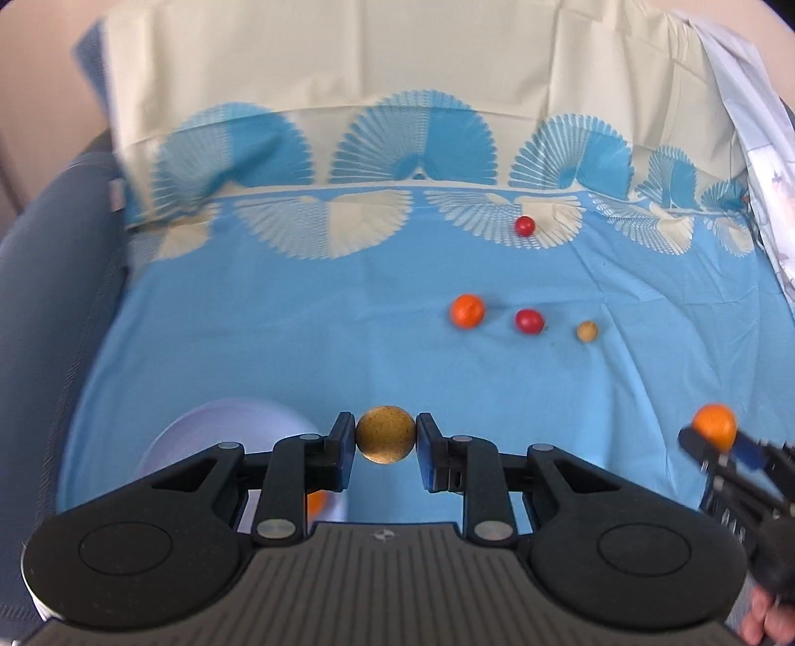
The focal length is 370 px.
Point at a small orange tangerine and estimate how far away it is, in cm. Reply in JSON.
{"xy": [467, 311], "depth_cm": 39.1}
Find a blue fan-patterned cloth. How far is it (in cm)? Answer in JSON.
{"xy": [278, 323], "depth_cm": 40.6}
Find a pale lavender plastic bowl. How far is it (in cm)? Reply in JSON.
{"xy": [224, 423], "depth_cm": 31.7}
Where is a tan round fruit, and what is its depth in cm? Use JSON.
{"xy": [587, 331], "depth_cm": 39.0}
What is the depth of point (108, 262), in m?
0.41
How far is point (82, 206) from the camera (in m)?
0.37
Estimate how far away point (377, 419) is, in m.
0.13
